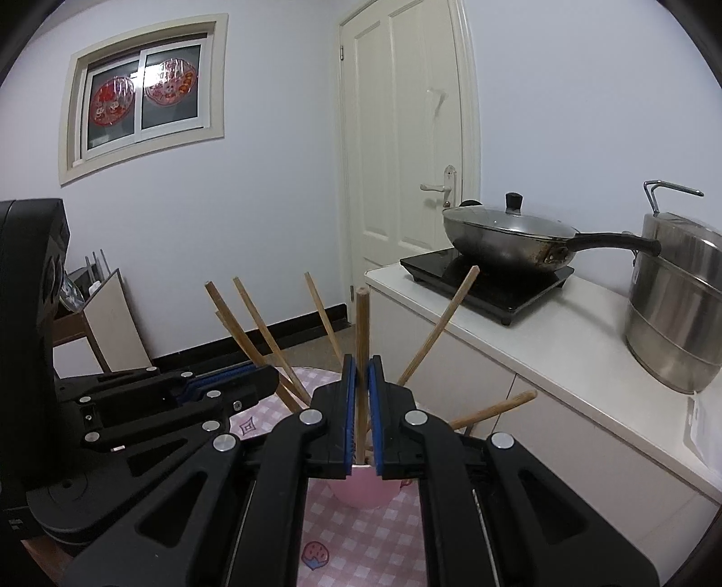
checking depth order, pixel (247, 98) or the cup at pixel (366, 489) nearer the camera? Pretty sure it's the cup at pixel (366, 489).
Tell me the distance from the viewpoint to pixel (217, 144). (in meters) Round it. It's about 1.18 metres away.
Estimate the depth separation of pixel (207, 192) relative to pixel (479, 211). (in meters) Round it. Depth difference is 0.68 metres.
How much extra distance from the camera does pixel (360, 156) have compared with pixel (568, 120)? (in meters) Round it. Pixel (360, 156) is 0.87 metres farther back.
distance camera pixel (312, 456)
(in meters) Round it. 0.07 metres.
